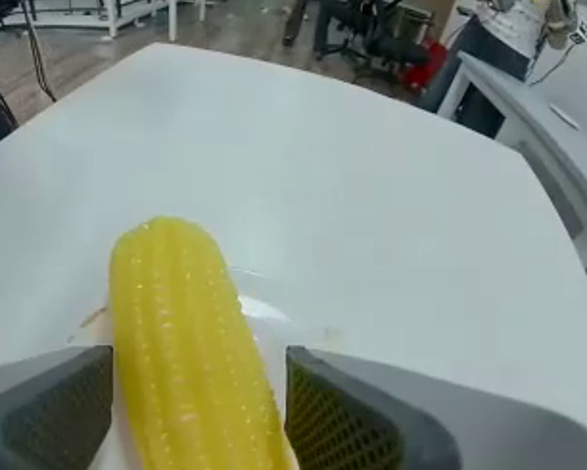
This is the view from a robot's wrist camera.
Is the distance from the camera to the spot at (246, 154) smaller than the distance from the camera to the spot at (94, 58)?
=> yes
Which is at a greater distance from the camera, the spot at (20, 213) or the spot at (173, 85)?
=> It's the spot at (173, 85).
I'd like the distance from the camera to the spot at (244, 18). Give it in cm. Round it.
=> The depth is 264 cm.
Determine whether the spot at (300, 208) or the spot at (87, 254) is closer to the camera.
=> Looks like the spot at (87, 254).
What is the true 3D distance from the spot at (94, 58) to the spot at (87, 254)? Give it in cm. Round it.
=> They're about 235 cm apart.
